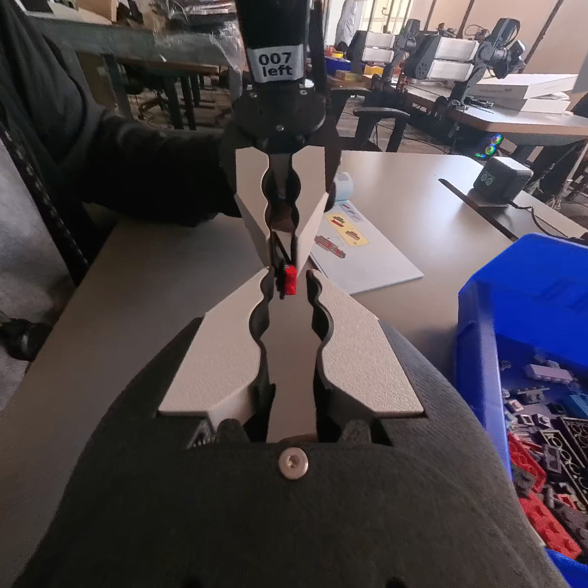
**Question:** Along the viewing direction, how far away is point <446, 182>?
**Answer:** About 53 cm.

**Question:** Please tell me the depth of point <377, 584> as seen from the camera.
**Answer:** It's roughly 4 cm from the lens.

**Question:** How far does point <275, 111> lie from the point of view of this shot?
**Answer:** Point <275, 111> sits about 19 cm away.

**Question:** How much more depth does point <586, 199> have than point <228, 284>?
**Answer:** Around 245 cm deeper.

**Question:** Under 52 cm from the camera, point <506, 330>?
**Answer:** yes

